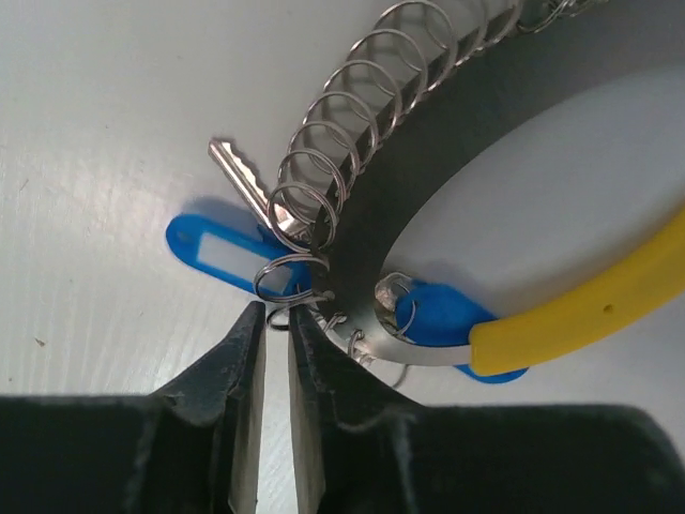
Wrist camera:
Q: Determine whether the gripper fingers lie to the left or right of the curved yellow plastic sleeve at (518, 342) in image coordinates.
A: Left.
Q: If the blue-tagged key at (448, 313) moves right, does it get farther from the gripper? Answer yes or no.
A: Yes.
